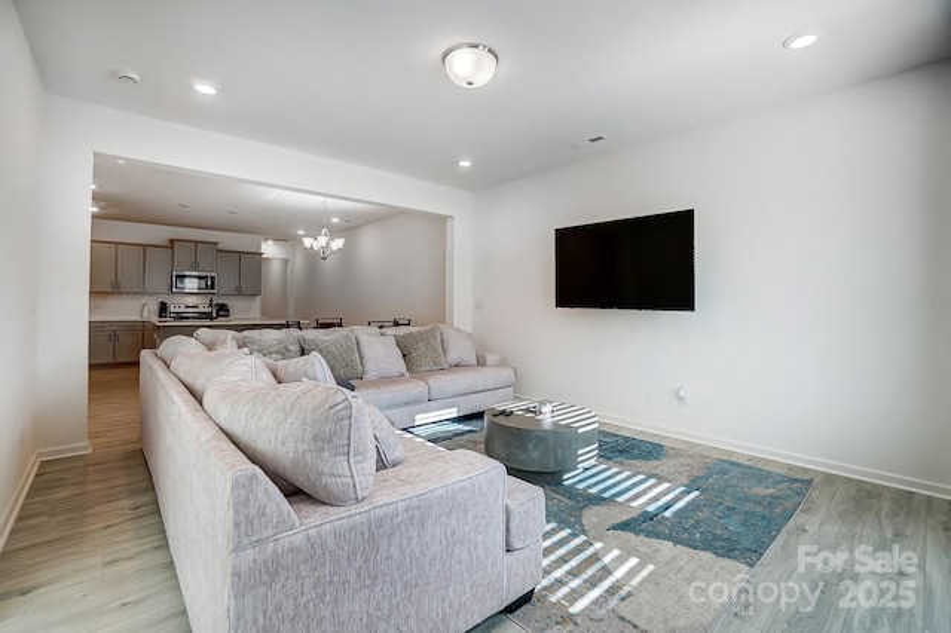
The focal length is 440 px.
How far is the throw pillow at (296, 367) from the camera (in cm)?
224.0
